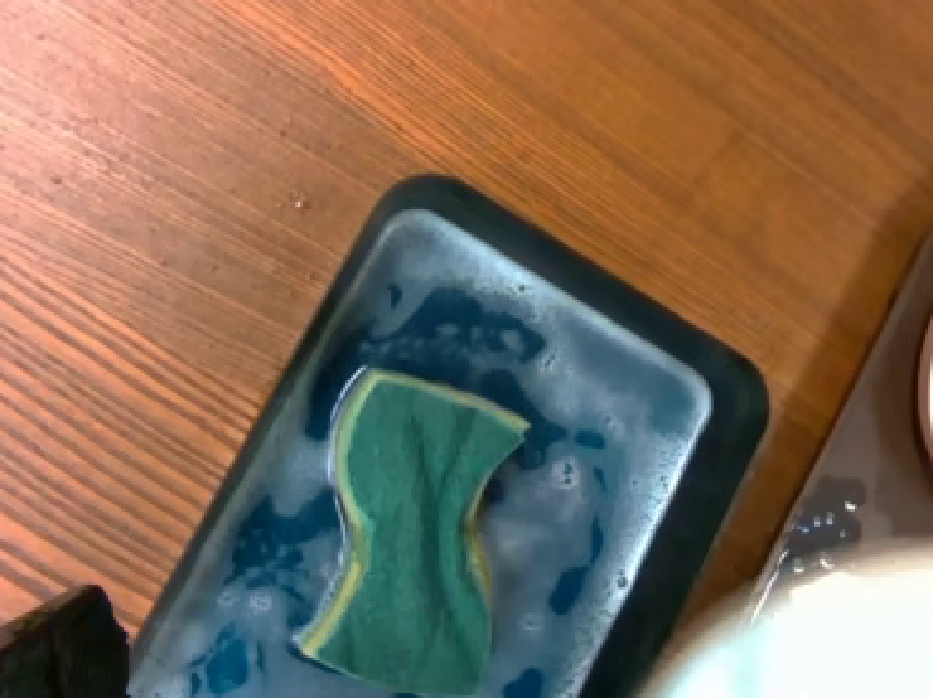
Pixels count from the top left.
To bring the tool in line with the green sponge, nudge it left.
